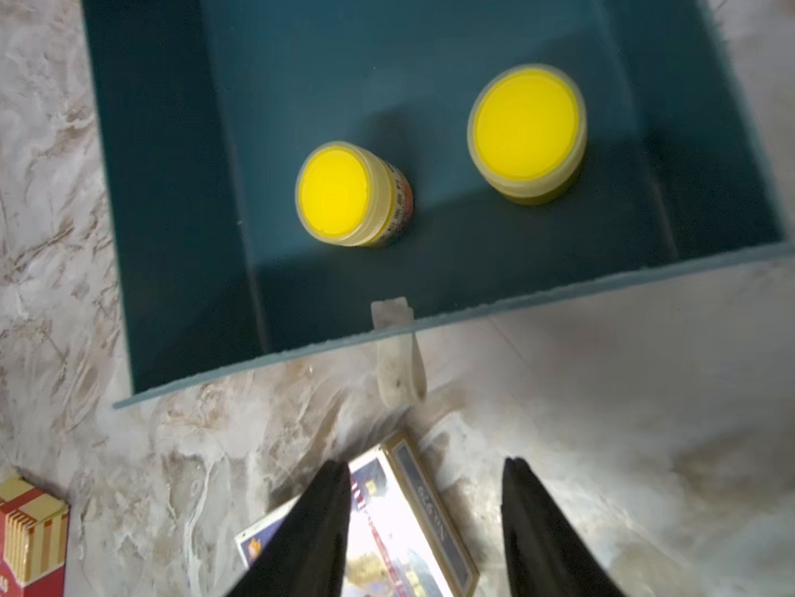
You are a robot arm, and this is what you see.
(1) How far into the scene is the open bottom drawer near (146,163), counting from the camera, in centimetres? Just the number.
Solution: 15.1
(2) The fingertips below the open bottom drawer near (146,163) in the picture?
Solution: yes
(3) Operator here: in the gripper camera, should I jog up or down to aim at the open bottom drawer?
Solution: up
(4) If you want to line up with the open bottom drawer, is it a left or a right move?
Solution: left
